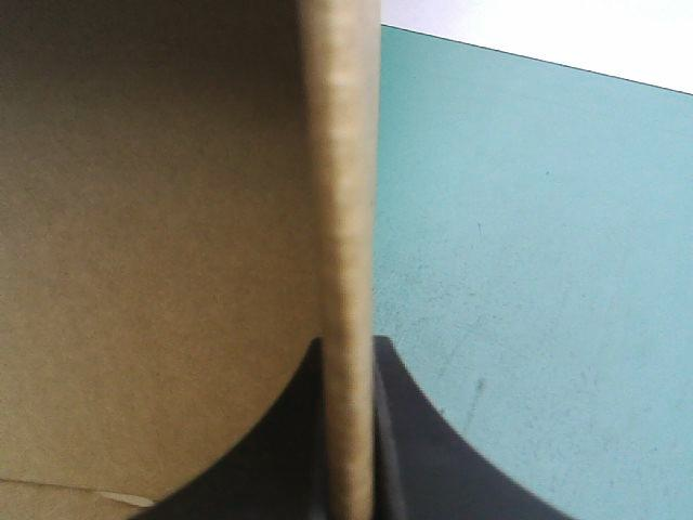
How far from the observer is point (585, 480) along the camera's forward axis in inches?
15.73

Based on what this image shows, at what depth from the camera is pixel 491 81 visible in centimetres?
57.8

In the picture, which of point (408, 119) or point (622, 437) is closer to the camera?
point (622, 437)

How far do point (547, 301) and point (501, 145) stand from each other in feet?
0.546

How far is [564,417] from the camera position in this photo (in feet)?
1.379

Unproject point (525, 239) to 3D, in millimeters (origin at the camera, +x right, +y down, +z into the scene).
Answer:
(165, 5, 490)

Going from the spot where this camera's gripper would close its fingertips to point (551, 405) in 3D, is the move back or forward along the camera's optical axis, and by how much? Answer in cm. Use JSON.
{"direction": "forward", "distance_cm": 30.2}

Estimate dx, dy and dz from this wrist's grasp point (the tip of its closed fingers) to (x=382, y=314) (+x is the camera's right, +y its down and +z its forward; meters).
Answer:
(0.032, 0.038, 0.344)

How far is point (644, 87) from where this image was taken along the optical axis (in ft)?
1.835

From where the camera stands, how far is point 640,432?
1.350 feet

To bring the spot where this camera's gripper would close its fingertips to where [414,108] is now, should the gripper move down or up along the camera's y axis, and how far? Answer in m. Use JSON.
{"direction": "up", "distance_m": 0.166}

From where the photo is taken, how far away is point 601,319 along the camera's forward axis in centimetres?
45.3

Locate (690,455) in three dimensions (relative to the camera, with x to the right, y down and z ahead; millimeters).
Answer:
(258, 165, 402)

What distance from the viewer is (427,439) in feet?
0.260

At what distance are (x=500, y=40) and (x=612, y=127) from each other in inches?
6.13

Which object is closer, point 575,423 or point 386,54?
point 575,423

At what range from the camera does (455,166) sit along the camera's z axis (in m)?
0.531

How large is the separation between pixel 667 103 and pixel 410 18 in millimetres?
287

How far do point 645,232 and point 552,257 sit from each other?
0.088 meters

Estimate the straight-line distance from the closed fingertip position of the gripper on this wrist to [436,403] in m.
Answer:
0.334

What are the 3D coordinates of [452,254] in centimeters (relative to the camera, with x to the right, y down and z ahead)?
(9.8, 1.8, 48.8)

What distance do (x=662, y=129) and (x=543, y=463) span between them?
0.346 meters

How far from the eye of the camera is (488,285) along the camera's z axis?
18.61 inches

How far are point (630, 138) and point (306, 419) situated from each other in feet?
1.796
